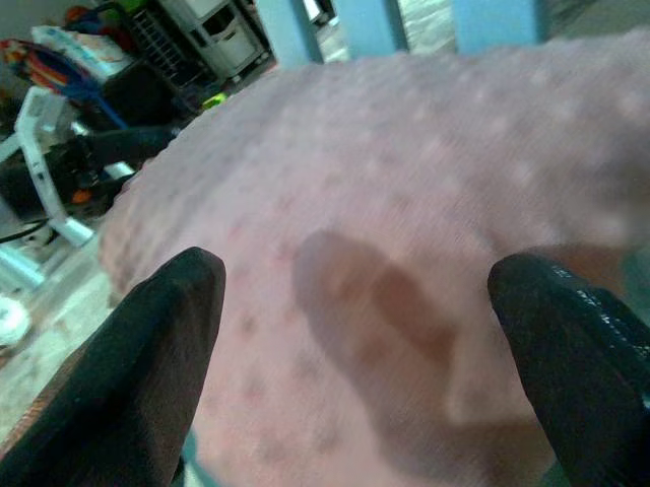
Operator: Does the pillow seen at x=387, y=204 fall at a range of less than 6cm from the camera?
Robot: No.
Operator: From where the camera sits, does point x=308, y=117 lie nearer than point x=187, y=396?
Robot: No.
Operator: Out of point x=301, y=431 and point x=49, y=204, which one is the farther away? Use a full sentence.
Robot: Depth comparison of point x=301, y=431 and point x=49, y=204: the farther is point x=49, y=204.
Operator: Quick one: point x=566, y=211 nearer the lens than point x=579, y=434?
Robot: No.
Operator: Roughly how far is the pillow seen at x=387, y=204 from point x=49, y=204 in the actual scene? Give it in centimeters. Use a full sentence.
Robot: The real-world distance between the pillow seen at x=387, y=204 and point x=49, y=204 is approximately 25.8cm.
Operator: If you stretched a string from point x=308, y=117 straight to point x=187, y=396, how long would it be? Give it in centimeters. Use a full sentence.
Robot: Point x=187, y=396 lies at a distance from point x=308, y=117 of about 15.9cm.
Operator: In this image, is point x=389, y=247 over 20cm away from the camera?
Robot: No.
